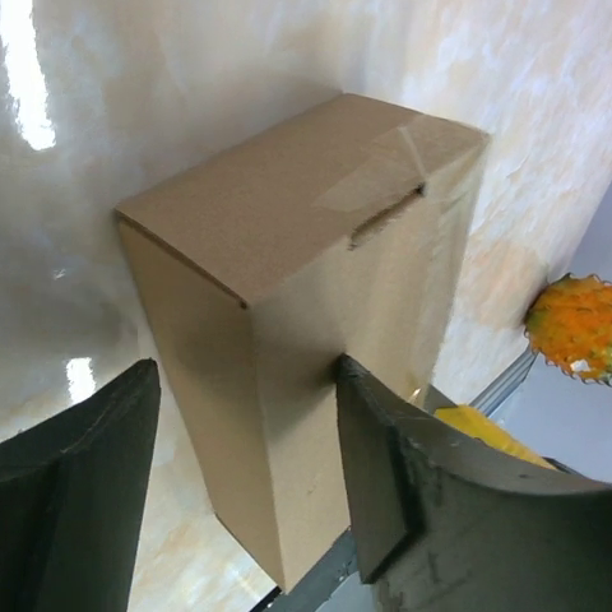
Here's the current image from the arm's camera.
In the photo, the box near (298,281) is found to the right of the gripper.
